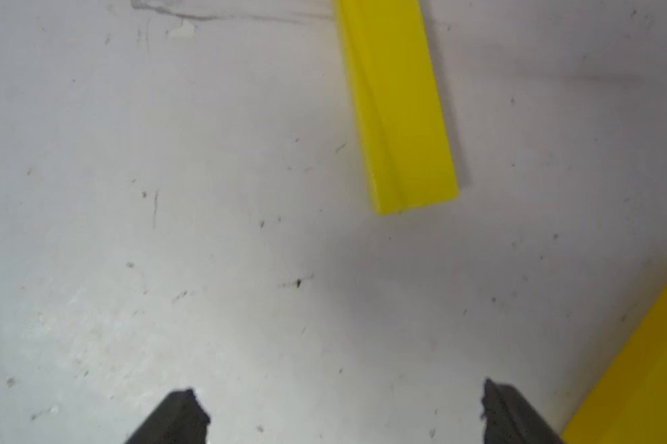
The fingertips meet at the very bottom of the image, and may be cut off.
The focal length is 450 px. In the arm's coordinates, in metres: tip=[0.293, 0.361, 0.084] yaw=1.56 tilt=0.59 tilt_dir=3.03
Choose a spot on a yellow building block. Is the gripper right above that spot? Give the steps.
Yellow building block: at (637, 428)
Going straight down, the gripper lands at: (327, 336)
Gap right in the picture ~ 0.104 m
Gap up in the picture ~ -0.026 m
Picture right, in the arm's axes = (cos(yaw), sin(yaw)) = (cos(1.56), sin(1.56)) = (0.011, 1.000)
Picture up, in the arm's axes = (-sin(yaw), cos(yaw)) = (-1.000, 0.011)
Move = gap right * picture right + gap up * picture up = 0.104 * (0.011, 1.000) + (-0.026) * (-1.000, 0.011) = (0.027, 0.104) m
Goal = tip + move = (0.293, 0.361) + (0.027, 0.104) = (0.320, 0.465) m
Distance to move = sqrt(0.027**2 + 0.104**2) = 0.107 m
Lined up (within 0.02 m)? 0.107 >= 0.02, so no
